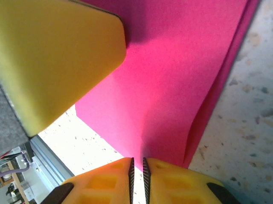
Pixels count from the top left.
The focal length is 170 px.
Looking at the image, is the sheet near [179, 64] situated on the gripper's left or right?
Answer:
From what I can see, right.
